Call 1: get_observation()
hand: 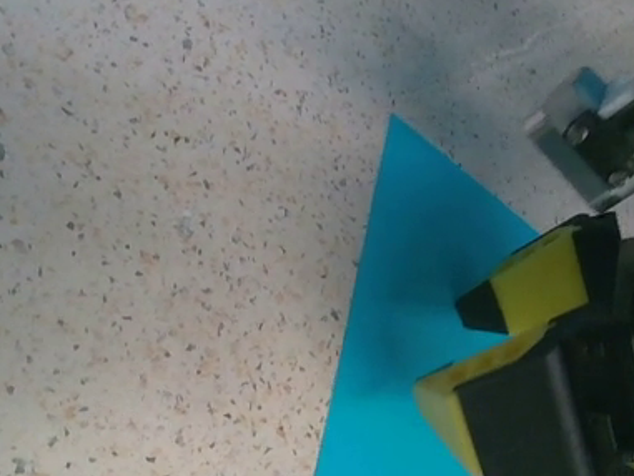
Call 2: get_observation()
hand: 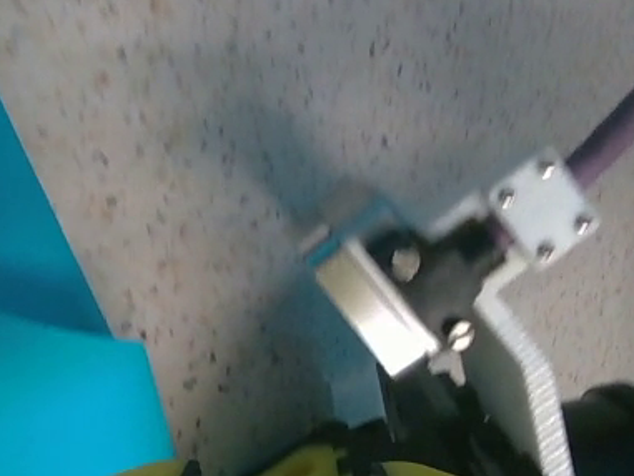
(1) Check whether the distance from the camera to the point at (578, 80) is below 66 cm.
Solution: yes
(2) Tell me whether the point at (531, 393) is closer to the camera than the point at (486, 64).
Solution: yes
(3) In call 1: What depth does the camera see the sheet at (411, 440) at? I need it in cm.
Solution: 27.2
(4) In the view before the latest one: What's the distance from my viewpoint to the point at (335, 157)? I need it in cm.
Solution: 28.0
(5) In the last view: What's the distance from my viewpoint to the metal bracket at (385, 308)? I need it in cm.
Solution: 13.9
